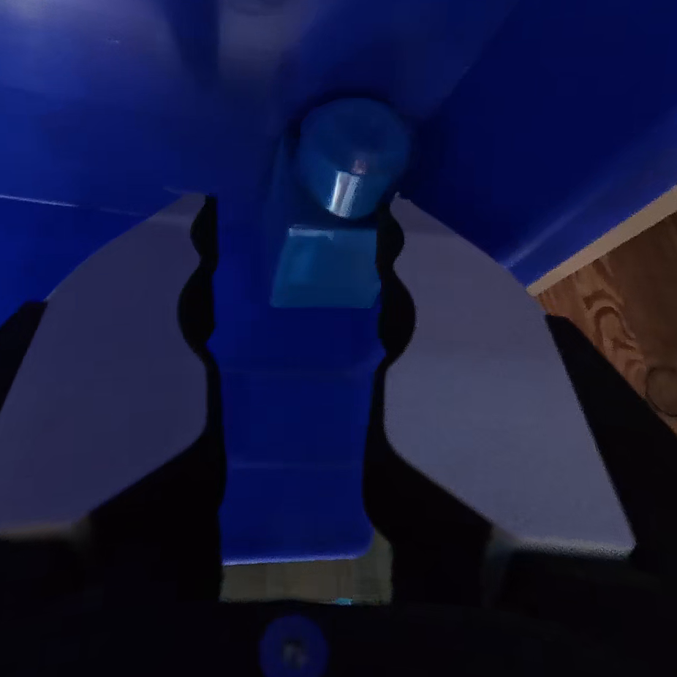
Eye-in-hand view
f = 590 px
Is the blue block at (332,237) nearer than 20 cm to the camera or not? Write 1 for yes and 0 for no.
1
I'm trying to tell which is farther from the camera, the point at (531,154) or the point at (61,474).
The point at (531,154) sits farther back.
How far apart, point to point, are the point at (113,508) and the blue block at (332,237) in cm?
Close to 8.9 cm.
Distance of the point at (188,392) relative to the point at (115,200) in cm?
Roughly 11.8 cm.
